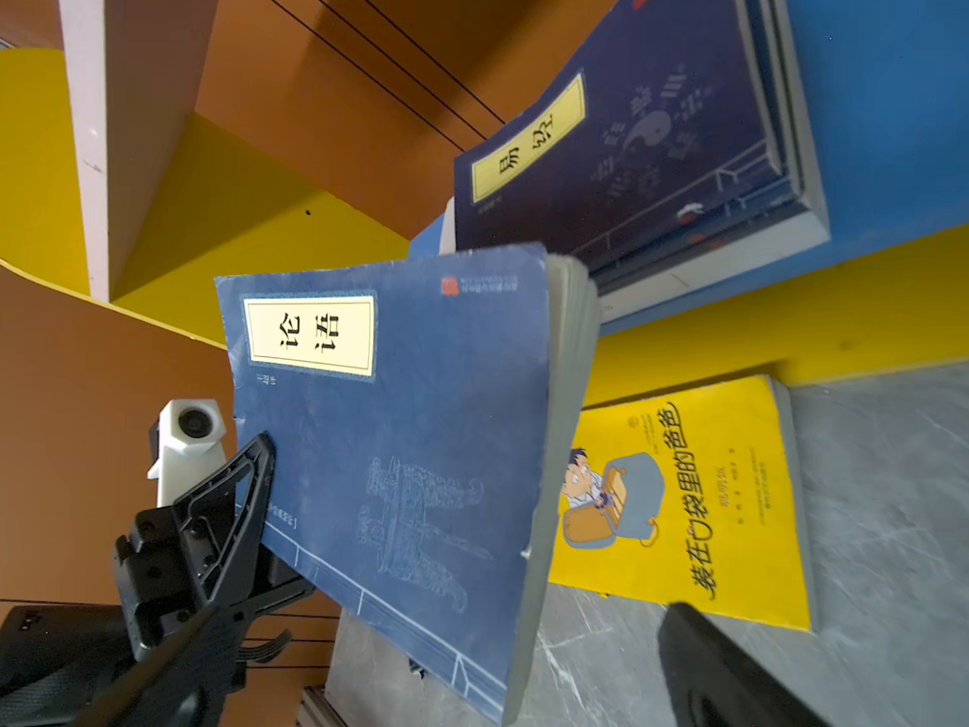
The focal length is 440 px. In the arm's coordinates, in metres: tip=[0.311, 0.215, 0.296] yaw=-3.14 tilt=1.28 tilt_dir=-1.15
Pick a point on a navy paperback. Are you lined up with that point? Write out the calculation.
Navy paperback: pixel (409, 457)
Where the gripper would land, going straight down: (860, 662)
Offset right in the picture ≈ -0.040 m
Offset up in the picture ≈ 0.056 m
Picture right, in the arm's axes = (cos(yaw), sin(yaw)) = (cos(-3.14), sin(-3.14)) = (-1.000, -0.002)
Picture up, in the arm's axes = (-sin(yaw), cos(yaw)) = (0.002, -1.000)
Move = offset right * picture right + offset up * picture up = -0.040 * (-1.000, -0.002) + 0.056 * (0.002, -1.000) = (0.040, -0.056) m
Goal = tip + move = (0.311, 0.215) + (0.040, -0.056) = (0.351, 0.159) m
Distance to move = sqrt(0.040^2 + (-0.056)^2) = 0.069 m
Lined up (within 0.02 m)? 0.069 >= 0.02, so no
